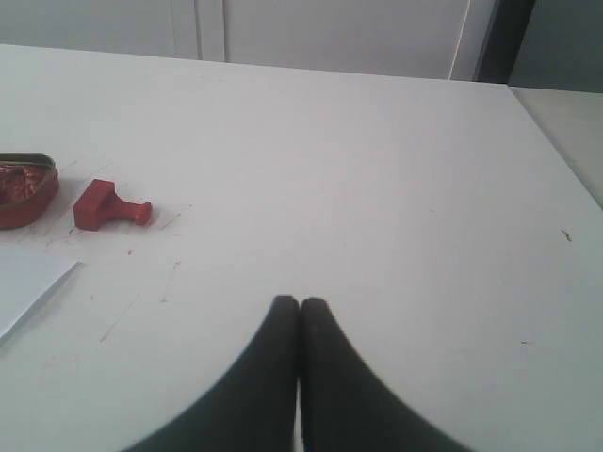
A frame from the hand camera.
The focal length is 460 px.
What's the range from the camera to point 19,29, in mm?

794

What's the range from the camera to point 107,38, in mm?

791

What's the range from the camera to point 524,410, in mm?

266

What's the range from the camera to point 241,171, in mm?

460

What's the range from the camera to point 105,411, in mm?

262

